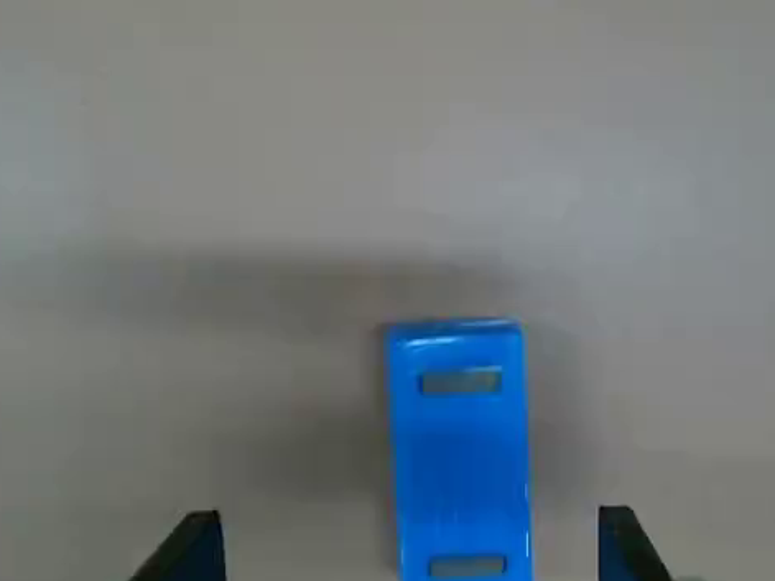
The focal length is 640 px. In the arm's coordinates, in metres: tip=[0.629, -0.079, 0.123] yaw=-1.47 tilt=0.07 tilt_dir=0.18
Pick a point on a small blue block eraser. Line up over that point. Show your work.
Small blue block eraser: at (453, 460)
Spot straight below the gripper: (431, 423)
Gap right in the picture ~ 0.008 m
Gap up in the picture ~ -0.015 m
Picture right, in the arm's axes = (cos(yaw), sin(yaw)) = (cos(-1.47), sin(-1.47)) = (0.101, -0.995)
Picture up, in the arm's axes = (-sin(yaw), cos(yaw)) = (0.995, 0.101)
Move = gap right * picture right + gap up * picture up = 0.008 * (0.101, -0.995) + (-0.015) * (0.995, 0.101) = (-0.014, -0.009) m
Goal = tip + move = (0.629, -0.079) + (-0.014, -0.009) = (0.615, -0.088) m
Length of the move = sqrt((-0.014)**2 + (-0.009)**2) = 0.017 m
Lined up before the move (within 0.02 m)? 0.017 < 0.02, so yes
